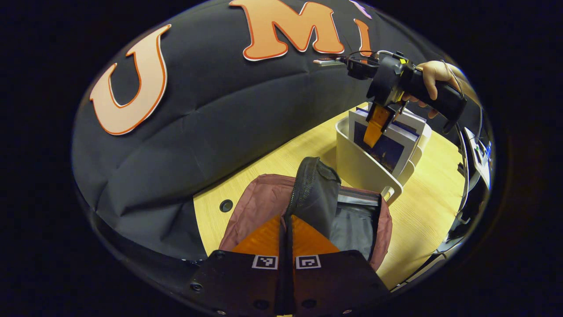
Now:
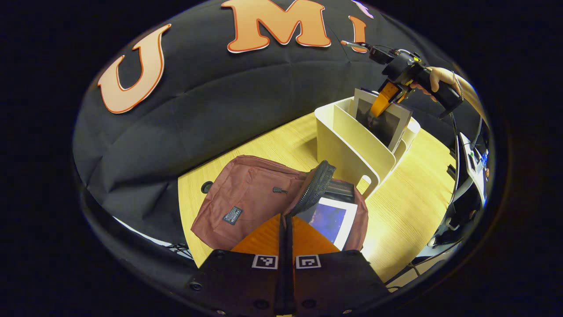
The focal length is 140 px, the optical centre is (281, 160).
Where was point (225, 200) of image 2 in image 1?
[251, 221]
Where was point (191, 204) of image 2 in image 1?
[211, 223]
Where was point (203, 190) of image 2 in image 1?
[222, 209]
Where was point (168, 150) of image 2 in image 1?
[182, 171]
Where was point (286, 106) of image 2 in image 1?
[300, 118]
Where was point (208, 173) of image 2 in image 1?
[226, 192]
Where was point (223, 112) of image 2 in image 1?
[238, 129]
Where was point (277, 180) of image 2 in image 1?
hidden
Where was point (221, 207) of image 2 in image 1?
[248, 228]
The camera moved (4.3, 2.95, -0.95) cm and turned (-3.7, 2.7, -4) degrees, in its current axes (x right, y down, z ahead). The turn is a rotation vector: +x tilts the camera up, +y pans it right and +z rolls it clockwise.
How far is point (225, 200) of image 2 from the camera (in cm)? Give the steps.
In image 1: (251, 221)
Lens distortion: too large to triangulate
Estimated depth ≈ 30.8 cm
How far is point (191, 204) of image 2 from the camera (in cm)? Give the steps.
In image 1: (211, 223)
Lens distortion: too large to triangulate
Estimated depth ≈ 39.9 cm
